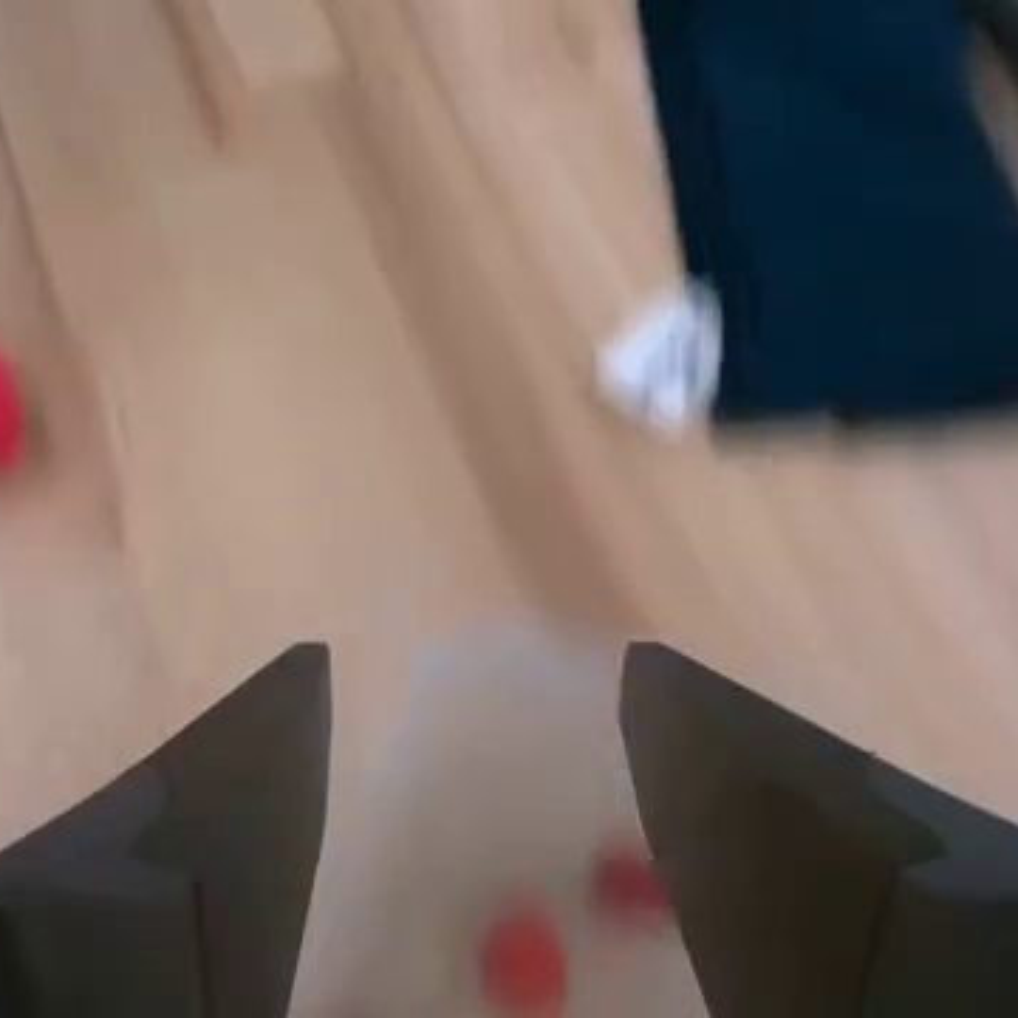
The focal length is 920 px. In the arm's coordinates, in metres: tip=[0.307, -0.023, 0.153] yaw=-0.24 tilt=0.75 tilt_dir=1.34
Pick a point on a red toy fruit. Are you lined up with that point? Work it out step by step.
Red toy fruit: at (518, 951)
Spot straight below the gripper: (443, 801)
Error right in the image ~ 0.020 m
Error up in the image ~ -0.039 m
Image right, in the arm's axes = (cos(yaw), sin(yaw)) = (cos(-0.24), sin(-0.24)) = (0.971, -0.238)
Image up, in the arm's axes = (-sin(yaw), cos(yaw)) = (0.238, 0.971)
Move = error right * image right + error up * image up = 0.020 * (0.971, -0.238) + (-0.039) * (0.238, 0.971) = (0.010, -0.043) m
Goal = tip + move = (0.307, -0.023) + (0.010, -0.043) = (0.317, -0.066) m
Length of the move = sqrt(0.010**2 + (-0.043)**2) = 0.044 m
Lined up (within 0.02 m)? 0.044 >= 0.02, so no
